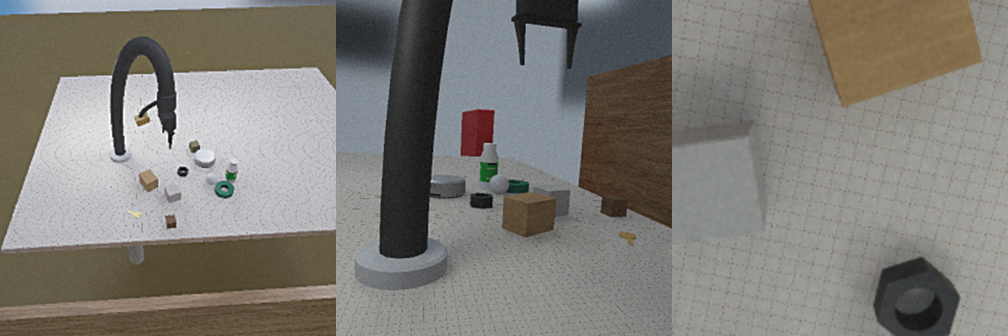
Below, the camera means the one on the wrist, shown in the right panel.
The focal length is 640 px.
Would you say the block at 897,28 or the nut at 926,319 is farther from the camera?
the nut
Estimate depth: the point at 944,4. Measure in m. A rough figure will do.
0.27m
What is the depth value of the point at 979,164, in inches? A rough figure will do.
13in
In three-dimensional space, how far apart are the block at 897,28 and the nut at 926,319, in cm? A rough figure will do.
16cm
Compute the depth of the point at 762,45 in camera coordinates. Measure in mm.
319mm
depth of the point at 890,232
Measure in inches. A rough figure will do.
14in
